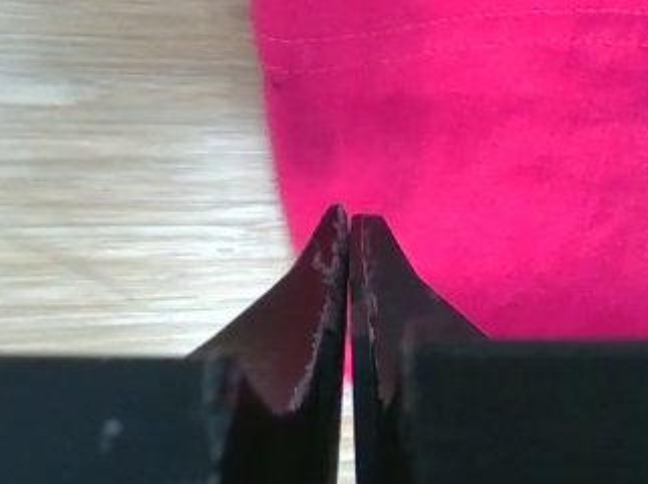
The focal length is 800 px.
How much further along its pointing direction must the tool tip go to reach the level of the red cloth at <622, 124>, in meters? 0.026 m
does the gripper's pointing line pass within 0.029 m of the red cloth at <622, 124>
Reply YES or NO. NO
